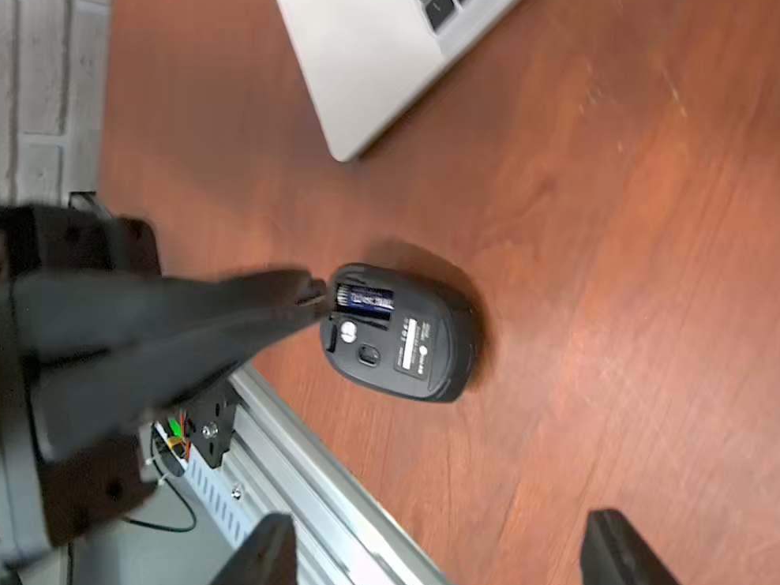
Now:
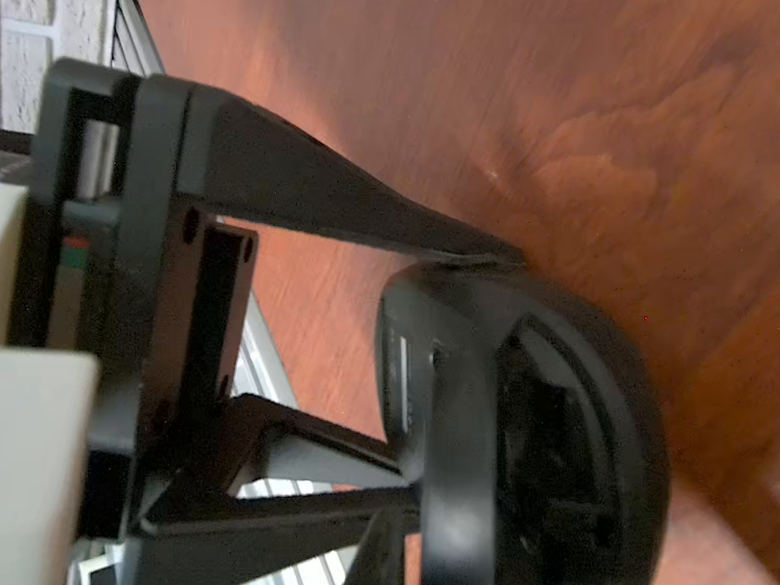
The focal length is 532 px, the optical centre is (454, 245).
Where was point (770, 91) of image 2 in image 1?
[569, 203]
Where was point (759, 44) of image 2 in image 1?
[560, 185]
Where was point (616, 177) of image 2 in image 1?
[518, 251]
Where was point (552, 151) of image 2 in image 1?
[484, 246]
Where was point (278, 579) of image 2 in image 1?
out of view
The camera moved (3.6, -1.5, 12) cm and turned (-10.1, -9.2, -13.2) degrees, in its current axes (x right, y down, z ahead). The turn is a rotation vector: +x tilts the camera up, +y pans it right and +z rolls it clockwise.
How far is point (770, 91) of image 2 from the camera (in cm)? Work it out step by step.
In image 1: (569, 203)
Lens distortion: small, but non-square pixels can throw off triangulation
Depth ≈ 9.6 cm
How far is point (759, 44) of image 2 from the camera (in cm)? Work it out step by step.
In image 1: (560, 185)
Lens distortion: small, but non-square pixels can throw off triangulation
Depth ≈ 9.7 cm
